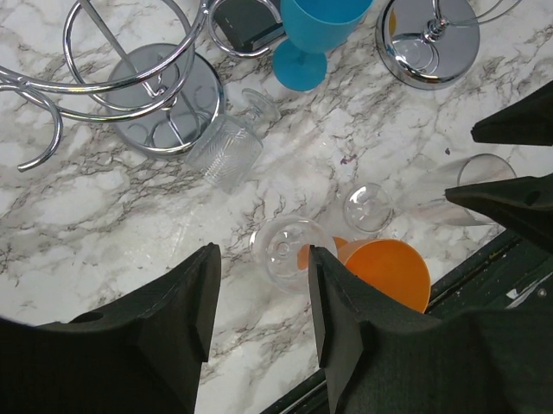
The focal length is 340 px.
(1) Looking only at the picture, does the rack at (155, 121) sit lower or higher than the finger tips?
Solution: higher
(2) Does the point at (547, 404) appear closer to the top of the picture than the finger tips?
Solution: no
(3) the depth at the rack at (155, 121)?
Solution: 0.41 m
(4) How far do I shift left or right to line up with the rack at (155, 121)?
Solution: 0.14 m to the left
